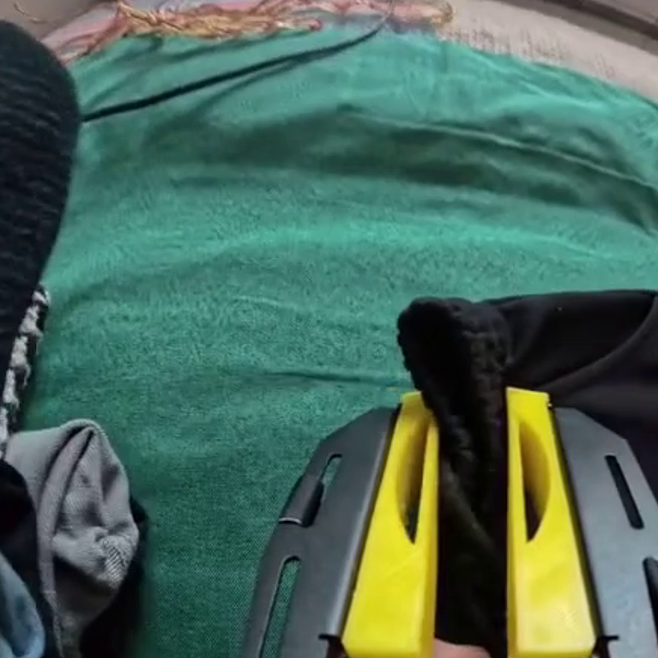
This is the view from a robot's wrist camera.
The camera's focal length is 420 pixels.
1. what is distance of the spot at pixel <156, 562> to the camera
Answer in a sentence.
The spot at pixel <156, 562> sits about 21.4 centimeters away.
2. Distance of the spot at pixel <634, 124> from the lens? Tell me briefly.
37.7 centimeters, roughly.
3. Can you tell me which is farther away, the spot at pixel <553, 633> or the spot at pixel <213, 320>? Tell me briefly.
Probably the spot at pixel <213, 320>.
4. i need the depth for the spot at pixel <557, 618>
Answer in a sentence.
It's about 5.2 centimeters away.
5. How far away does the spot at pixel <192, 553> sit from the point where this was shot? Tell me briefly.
Roughly 21.5 centimeters from the viewpoint.
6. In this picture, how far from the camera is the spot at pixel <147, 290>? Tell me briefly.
29.9 centimeters, roughly.
